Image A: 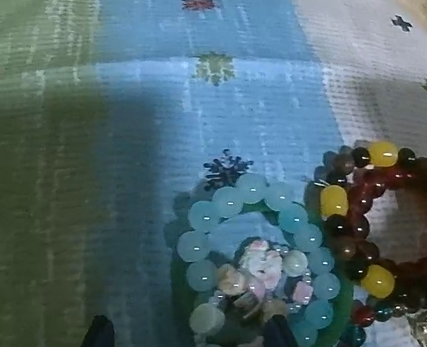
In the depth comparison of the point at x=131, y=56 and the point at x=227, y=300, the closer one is the point at x=227, y=300.
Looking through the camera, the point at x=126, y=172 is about 15.4 centimeters away.
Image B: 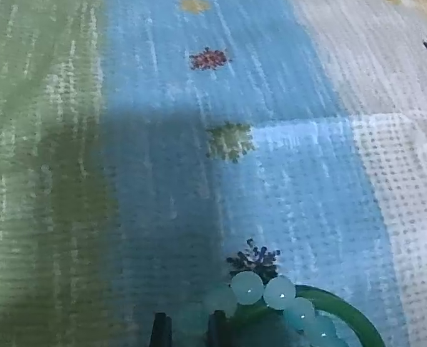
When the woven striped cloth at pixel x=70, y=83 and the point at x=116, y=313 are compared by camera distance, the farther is the woven striped cloth at pixel x=70, y=83.
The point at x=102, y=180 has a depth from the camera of 16.2 centimeters.
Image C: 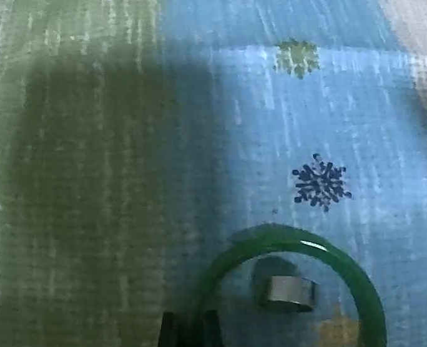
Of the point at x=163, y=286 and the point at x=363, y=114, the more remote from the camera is the point at x=363, y=114.
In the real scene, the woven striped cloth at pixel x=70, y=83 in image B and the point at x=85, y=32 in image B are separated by 4.3 centimeters, point to point.
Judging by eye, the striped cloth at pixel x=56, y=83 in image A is 16.8 centimeters from the camera.
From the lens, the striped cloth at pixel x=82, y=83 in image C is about 15.1 centimeters away.
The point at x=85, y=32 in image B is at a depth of 21.3 centimeters.
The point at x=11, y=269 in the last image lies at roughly 11.7 centimeters from the camera.
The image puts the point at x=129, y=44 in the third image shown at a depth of 16.1 centimeters.
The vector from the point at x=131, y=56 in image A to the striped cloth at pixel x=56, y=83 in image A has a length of 3.9 centimeters.
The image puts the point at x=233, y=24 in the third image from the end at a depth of 20.6 centimeters.
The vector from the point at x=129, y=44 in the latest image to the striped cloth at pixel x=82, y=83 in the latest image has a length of 2.8 centimeters.
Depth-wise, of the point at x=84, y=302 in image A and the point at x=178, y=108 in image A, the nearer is the point at x=84, y=302 in image A.
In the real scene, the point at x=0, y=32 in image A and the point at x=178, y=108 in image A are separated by 11.1 centimeters, point to point.
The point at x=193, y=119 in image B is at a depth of 17.8 centimeters.
